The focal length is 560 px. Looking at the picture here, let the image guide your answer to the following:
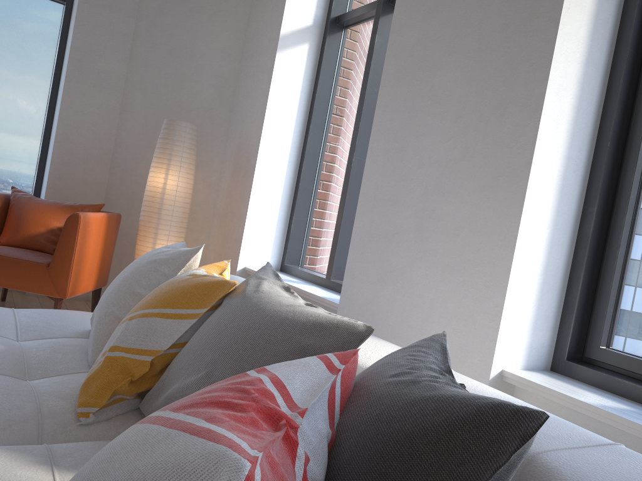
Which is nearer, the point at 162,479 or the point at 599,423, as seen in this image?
the point at 162,479

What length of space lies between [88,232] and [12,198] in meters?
0.79

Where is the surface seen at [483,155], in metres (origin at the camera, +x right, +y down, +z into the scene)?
(0.63, -0.33, 2.16)

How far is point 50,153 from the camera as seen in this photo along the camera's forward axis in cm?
454

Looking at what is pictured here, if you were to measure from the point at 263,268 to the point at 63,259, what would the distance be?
7.71ft

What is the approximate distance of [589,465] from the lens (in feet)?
2.65

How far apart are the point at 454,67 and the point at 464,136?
327 mm

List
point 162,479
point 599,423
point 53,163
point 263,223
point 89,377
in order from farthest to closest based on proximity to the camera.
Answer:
point 53,163, point 263,223, point 599,423, point 89,377, point 162,479

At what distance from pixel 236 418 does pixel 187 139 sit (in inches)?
146

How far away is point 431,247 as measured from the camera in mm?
2328

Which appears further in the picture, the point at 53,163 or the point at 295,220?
the point at 53,163

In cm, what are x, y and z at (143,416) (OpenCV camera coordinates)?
(-46, 45, 143)

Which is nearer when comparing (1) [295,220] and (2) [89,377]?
(2) [89,377]

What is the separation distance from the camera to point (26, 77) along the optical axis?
469cm

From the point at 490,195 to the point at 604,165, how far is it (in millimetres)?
442

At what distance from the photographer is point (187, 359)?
1272 mm

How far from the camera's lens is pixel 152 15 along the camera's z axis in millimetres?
4609

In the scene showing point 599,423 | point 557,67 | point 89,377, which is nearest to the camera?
point 89,377

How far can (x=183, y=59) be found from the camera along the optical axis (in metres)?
4.54

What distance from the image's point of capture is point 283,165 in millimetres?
4016

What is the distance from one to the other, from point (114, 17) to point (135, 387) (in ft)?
13.2

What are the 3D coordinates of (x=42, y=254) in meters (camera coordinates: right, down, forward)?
(-1.80, 0.09, 3.60)

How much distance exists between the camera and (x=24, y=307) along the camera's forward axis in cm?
406
